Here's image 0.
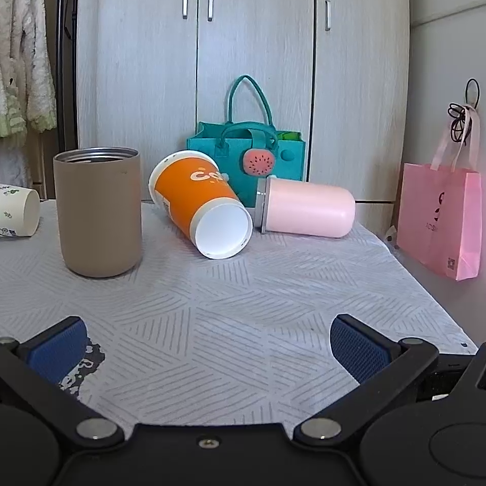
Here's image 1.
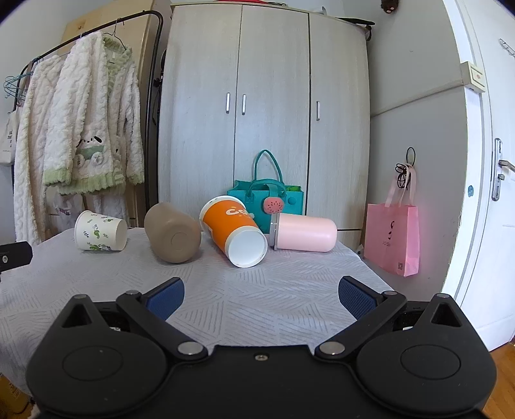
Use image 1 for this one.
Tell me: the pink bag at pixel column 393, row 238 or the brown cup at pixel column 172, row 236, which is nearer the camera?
The brown cup

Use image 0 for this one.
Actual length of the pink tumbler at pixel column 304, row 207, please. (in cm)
~11.4 cm

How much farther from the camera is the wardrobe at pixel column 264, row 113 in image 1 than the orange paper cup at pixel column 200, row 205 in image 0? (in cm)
65.7 cm

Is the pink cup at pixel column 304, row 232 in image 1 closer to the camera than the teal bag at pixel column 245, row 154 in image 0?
Yes

